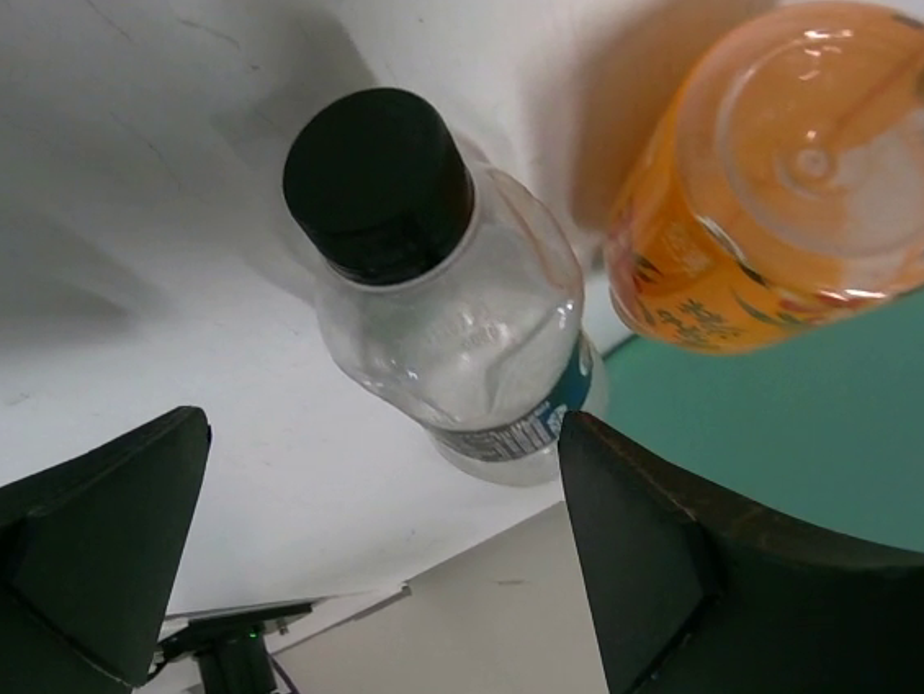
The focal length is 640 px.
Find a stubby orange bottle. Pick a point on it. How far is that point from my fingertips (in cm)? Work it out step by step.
Where the fingertips would meet: pixel (379, 422), depth ~ 14.9 cm
Stubby orange bottle: pixel (777, 211), depth ~ 12.3 cm
Forward = object depth - fingertip depth = 12.3 - 14.9 = -2.6 cm
Right of the fingertips ~ 7.8 cm
Down from the fingertips ~ -4.3 cm
Straight-line distance = sqrt(forward**2 + right**2 + down**2) = sqrt((-2.6)**2 + 7.8**2 + (-4.3)**2) = 9.3 cm
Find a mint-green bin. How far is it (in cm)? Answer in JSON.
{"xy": [816, 426], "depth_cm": 27.0}
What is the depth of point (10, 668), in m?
0.08
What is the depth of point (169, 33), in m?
0.10
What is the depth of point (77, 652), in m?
0.09
